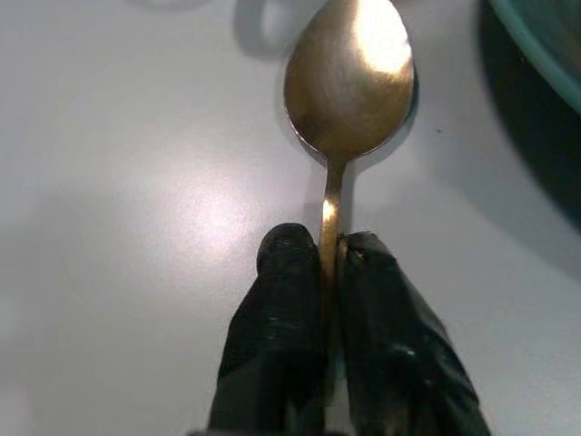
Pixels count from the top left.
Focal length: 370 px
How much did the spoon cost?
I can't tell the spoon's price from a photo.
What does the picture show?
A close-up of a gold-coloured spoon between dark gripper fingers on a shiny pale surface, with part of a teal curved-rimmed object at the top right.
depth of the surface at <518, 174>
approximately 10 cm
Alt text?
A black two-fingered gripper around the handle of a gold spoon on a pale surface.
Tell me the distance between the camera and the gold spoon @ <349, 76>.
approximately 10 cm
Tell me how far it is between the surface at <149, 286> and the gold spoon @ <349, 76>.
approximately 8 cm
